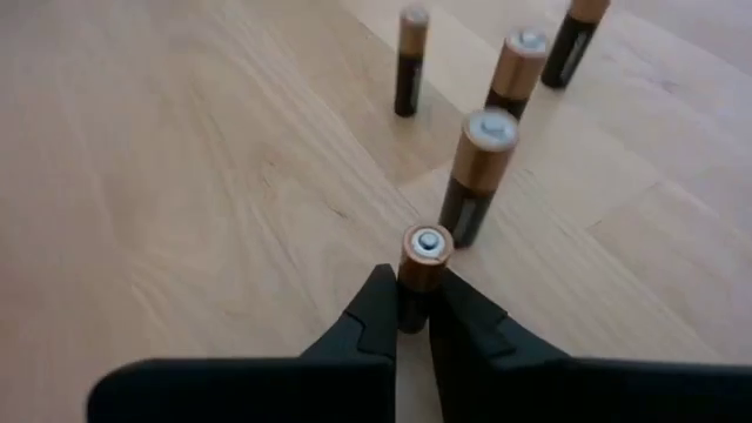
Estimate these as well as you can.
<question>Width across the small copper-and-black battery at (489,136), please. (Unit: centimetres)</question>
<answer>about 1.2cm</answer>
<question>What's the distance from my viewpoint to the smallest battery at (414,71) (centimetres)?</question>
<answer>about 14.2cm</answer>
